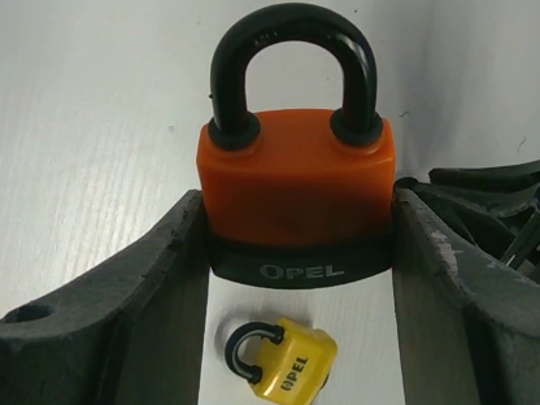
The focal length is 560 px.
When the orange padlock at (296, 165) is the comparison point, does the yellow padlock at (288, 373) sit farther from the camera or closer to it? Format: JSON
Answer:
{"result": "farther"}
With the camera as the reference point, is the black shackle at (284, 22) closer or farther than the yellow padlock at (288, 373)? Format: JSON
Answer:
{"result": "closer"}
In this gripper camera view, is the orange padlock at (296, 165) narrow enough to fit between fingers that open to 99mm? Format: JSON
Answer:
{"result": true}
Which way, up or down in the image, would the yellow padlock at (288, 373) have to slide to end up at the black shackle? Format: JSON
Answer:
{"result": "up"}
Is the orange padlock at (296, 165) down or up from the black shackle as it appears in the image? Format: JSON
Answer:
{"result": "down"}
